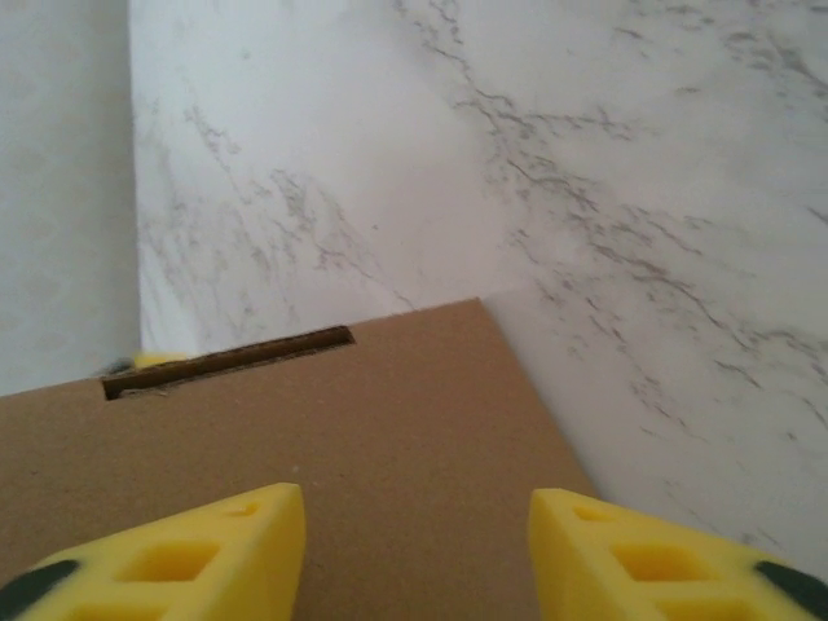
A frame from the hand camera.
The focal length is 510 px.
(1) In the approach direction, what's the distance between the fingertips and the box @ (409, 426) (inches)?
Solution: 1.2 in.
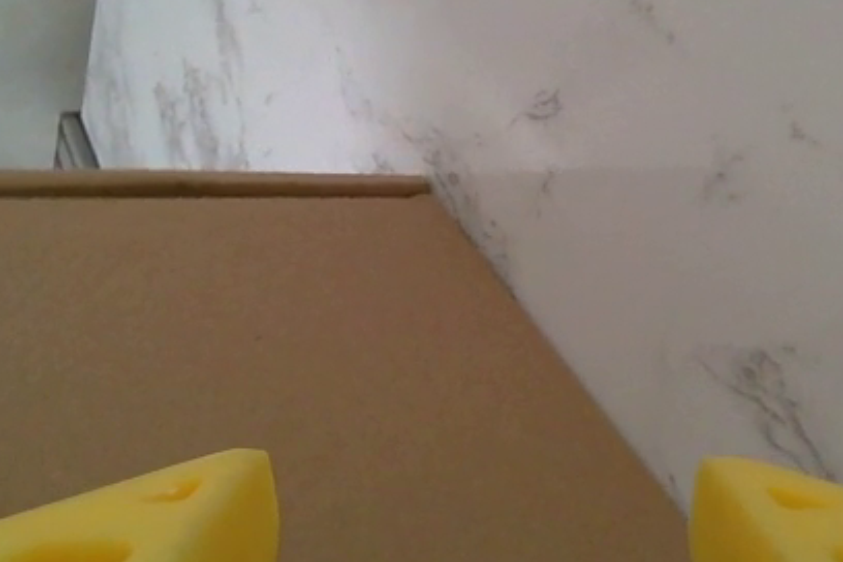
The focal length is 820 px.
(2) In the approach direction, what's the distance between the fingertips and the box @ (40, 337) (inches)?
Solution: 1.9 in.
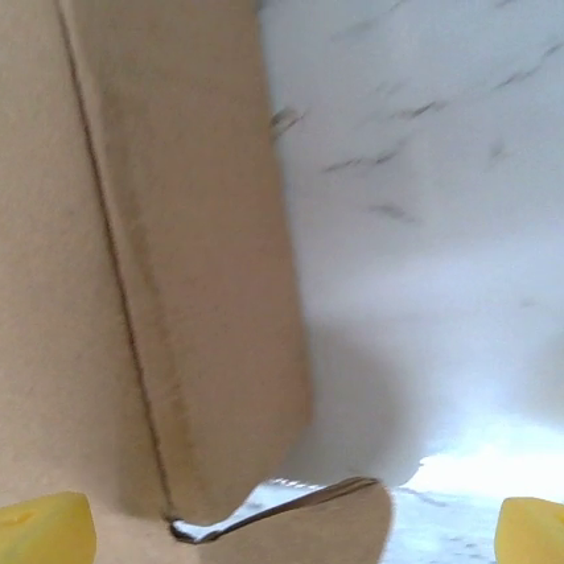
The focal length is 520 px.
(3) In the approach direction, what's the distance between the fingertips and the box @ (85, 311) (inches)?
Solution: 0.4 in.
